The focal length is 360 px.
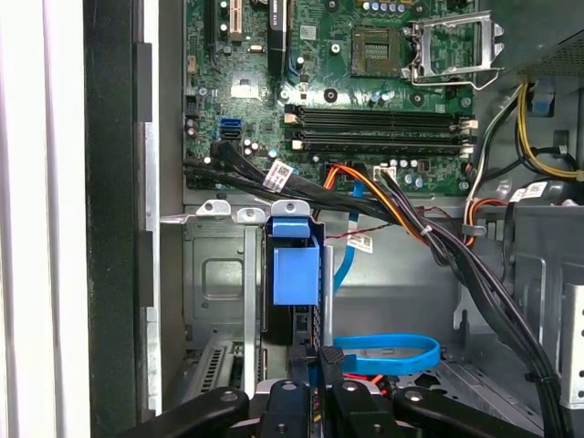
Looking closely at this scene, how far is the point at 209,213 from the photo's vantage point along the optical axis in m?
0.160

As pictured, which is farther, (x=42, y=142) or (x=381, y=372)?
(x=42, y=142)

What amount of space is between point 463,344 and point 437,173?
16.0 cm

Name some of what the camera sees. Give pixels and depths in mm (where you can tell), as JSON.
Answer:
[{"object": "disk", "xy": [297, 264], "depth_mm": 166}, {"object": "blue data cable", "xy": [385, 367]}]

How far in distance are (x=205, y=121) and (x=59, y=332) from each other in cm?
22.6

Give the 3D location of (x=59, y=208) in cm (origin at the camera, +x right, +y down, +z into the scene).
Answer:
(-20.1, -1.4, 31.2)

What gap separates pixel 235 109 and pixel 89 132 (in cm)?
17.2

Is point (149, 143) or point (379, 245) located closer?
point (149, 143)

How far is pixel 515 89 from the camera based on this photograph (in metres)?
0.314

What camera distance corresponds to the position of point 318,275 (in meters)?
0.169

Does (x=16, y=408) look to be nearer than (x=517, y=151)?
No

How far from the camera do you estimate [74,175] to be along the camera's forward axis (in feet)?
1.021

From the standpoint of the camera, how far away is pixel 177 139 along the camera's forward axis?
27.3 cm

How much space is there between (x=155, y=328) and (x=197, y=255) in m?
0.165

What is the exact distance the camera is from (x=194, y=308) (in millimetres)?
315

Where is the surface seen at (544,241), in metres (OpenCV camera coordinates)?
(0.166, 0.011, 0.233)

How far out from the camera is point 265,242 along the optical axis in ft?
0.552

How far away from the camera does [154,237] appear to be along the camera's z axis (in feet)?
0.496
